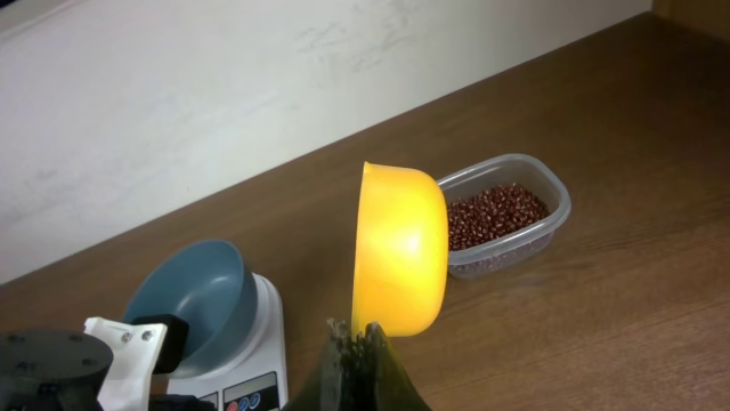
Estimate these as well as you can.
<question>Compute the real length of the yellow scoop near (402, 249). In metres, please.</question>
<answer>0.053m.</answer>
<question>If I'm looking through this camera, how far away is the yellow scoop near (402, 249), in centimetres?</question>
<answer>10.8cm.</answer>
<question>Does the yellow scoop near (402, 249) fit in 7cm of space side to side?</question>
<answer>Yes.</answer>
